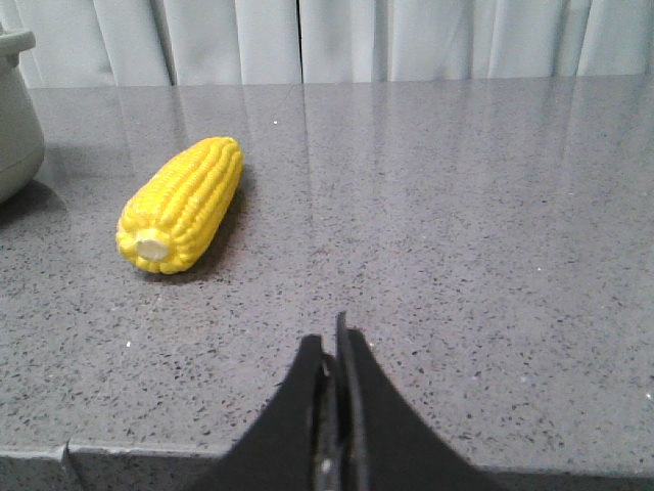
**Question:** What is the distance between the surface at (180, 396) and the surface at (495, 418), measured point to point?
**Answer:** approx. 127 mm

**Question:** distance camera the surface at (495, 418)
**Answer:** approx. 196 mm

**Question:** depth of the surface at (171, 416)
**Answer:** approx. 203 mm

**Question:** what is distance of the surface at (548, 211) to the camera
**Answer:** approx. 350 mm

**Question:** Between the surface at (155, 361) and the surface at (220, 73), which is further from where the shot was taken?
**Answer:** the surface at (220, 73)

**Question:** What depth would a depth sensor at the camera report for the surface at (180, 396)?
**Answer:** approx. 212 mm

